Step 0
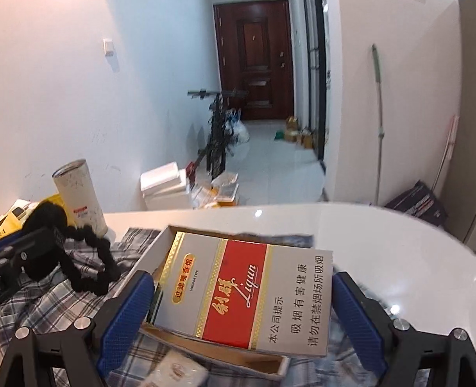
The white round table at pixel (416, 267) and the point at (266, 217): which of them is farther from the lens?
The point at (266, 217).
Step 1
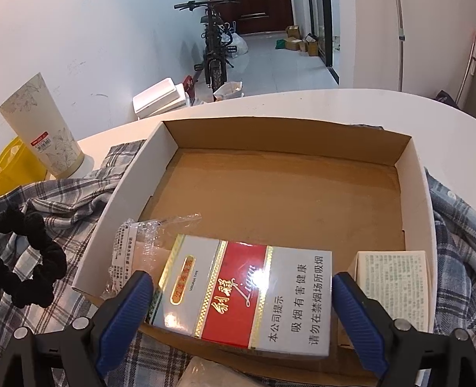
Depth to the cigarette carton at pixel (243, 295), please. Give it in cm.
About 10.2 cm.
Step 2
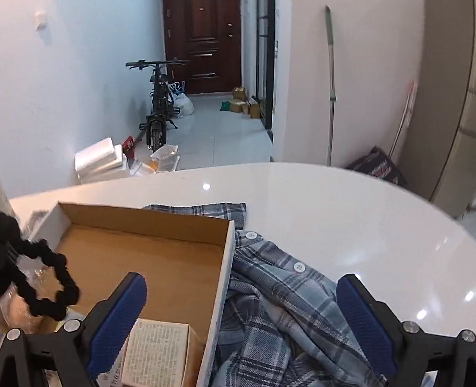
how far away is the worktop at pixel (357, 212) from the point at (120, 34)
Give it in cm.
About 231.0 cm.
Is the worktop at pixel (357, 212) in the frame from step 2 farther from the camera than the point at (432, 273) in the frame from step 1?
Yes.
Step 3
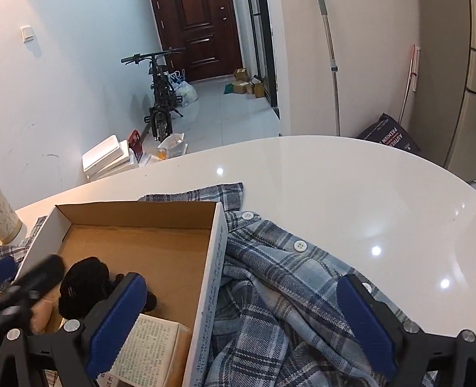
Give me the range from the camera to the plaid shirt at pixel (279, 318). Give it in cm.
About 16.1 cm.
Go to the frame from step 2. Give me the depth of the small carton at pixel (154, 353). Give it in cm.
About 12.1 cm.
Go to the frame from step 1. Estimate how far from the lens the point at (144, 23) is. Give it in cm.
About 124.5 cm.
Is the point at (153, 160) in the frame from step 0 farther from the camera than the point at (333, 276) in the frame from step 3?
Yes.
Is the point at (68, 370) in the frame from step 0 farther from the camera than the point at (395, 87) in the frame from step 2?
No.
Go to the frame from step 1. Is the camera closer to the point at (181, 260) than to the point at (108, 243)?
Yes.
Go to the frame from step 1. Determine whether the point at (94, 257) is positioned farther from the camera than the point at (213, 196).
No.
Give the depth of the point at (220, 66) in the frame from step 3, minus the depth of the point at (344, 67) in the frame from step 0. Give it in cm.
236.1 cm.
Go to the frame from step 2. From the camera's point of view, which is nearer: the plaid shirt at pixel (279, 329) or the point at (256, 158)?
The plaid shirt at pixel (279, 329).
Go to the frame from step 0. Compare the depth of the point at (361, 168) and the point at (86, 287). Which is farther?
The point at (361, 168).
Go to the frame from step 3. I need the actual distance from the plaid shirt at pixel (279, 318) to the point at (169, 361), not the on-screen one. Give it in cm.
About 8.7 cm.
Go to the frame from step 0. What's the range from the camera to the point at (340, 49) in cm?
About 110.9 cm.
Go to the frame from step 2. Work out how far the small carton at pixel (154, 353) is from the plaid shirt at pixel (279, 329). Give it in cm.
About 10.1 cm.
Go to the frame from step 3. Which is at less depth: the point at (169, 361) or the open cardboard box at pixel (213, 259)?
The point at (169, 361).
